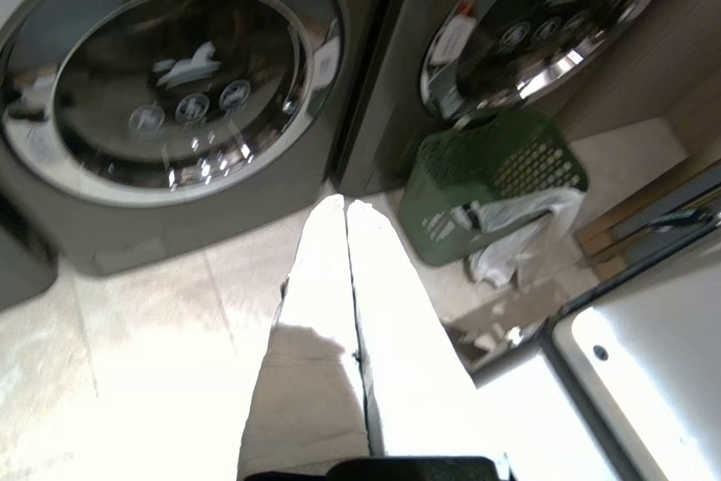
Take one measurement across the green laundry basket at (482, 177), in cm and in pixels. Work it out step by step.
Real size ≈ 45.8 cm
Edge pixels: (400, 221), (561, 136)
Size in the image = √((561 - 400)² + (221 - 136)²) = 182 px
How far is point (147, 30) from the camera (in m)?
0.652
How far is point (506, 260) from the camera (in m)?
1.291
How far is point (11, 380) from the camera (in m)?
1.166
